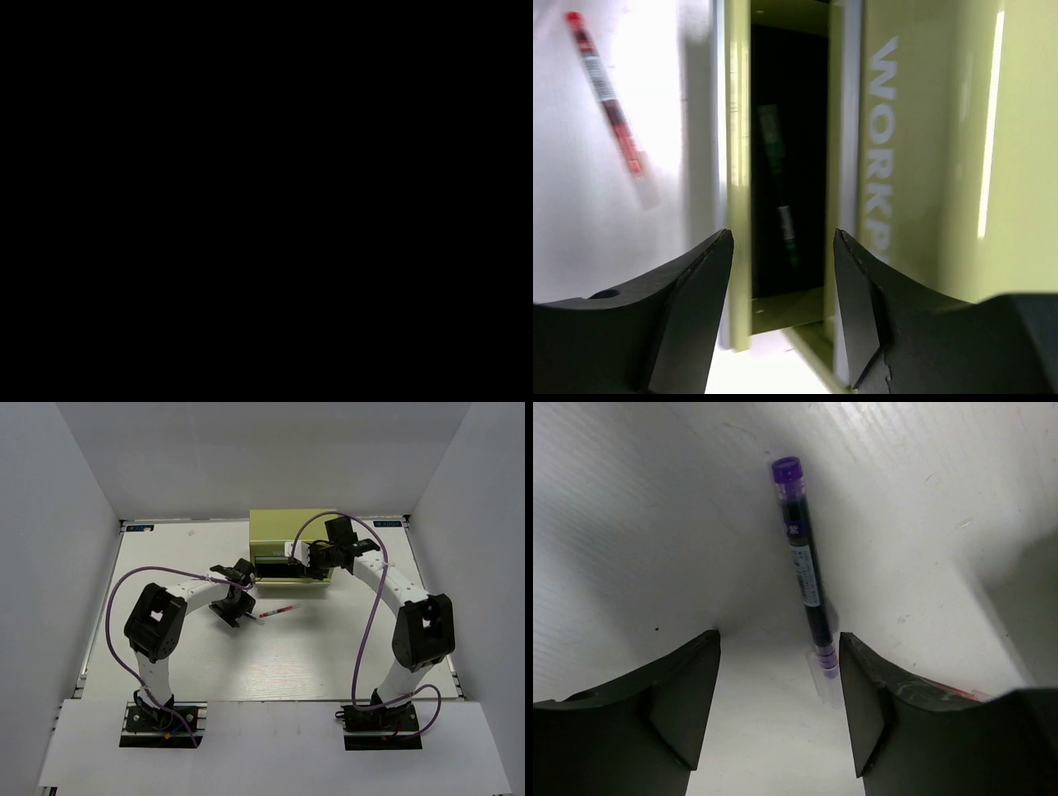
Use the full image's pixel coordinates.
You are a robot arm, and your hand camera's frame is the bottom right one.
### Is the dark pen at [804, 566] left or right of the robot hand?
right

